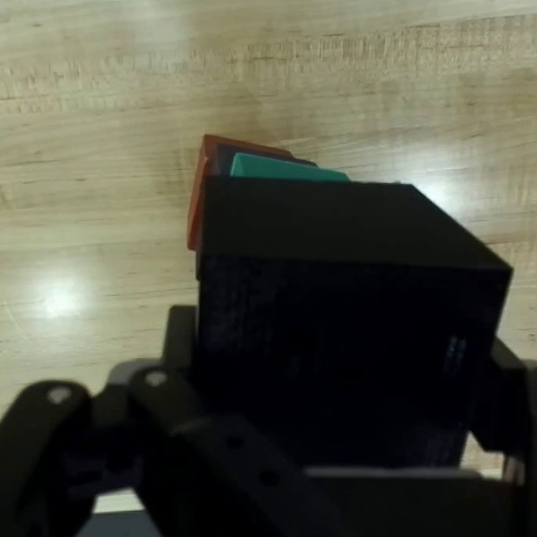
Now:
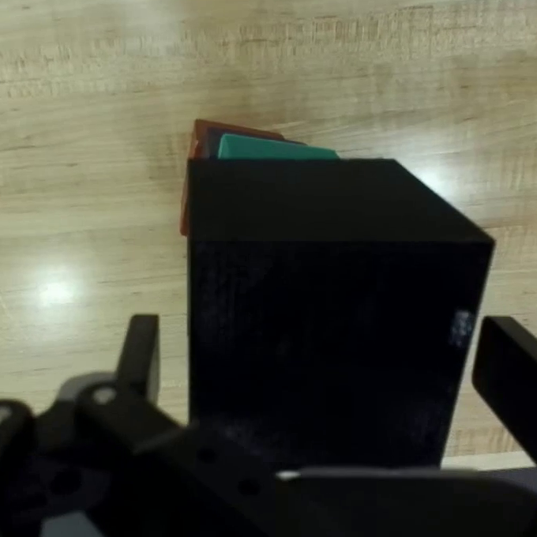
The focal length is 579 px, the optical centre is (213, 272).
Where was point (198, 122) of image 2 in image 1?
[206, 138]
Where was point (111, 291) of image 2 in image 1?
[118, 304]
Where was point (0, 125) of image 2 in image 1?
[10, 141]
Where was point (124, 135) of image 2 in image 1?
[132, 150]
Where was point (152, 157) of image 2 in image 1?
[160, 172]
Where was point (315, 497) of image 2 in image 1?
on the gripper
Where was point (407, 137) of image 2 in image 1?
[413, 153]
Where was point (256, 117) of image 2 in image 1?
[263, 133]
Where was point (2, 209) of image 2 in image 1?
[11, 223]
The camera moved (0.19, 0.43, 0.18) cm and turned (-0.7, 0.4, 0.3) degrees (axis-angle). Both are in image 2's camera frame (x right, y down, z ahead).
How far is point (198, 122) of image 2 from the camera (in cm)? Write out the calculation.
Match in image 1: (206, 138)
Lens distortion: small
Corrected for the turn = (206, 138) rotated by (0.7, -0.4, -0.3) degrees = (201, 131)
Parallax in y = 131 - 122 = 9 px, too small to triangulate
Estimated depth ≈ 31.4 cm
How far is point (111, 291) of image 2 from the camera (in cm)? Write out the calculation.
Match in image 1: (118, 304)
Lens distortion: small
Corrected for the turn = (118, 304) rotated by (0.7, -0.4, -0.3) degrees = (114, 297)
Parallax in y = 297 - 291 = 6 px, too small to triangulate
Estimated depth ≈ 36.6 cm
